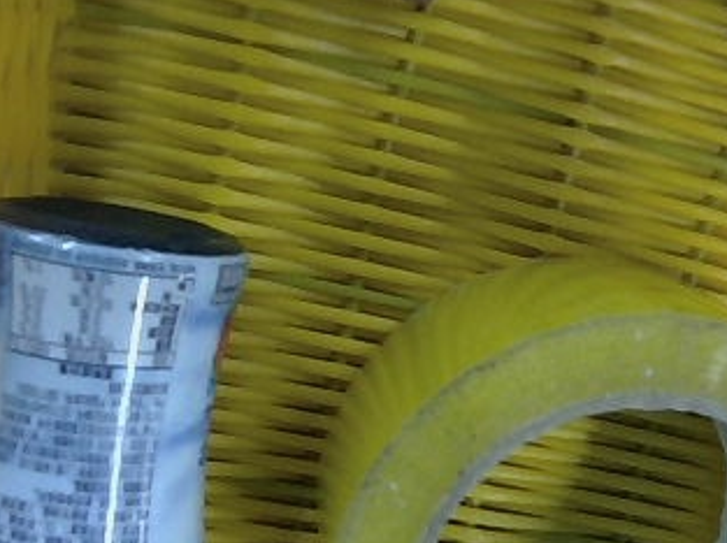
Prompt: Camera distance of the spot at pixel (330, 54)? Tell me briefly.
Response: 21.6 cm or so.

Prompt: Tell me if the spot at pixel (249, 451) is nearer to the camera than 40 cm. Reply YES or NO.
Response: YES

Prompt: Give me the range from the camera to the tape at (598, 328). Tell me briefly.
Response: Roughly 18.0 cm from the viewpoint.

